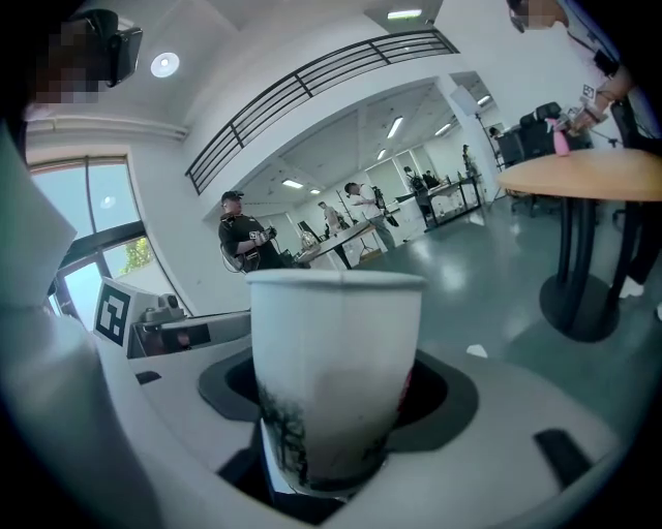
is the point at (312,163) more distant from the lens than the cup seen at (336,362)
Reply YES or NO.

YES

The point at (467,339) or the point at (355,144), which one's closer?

the point at (467,339)

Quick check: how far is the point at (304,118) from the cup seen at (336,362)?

287 centimetres

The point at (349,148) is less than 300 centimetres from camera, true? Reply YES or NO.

NO

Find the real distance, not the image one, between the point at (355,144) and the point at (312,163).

133 centimetres

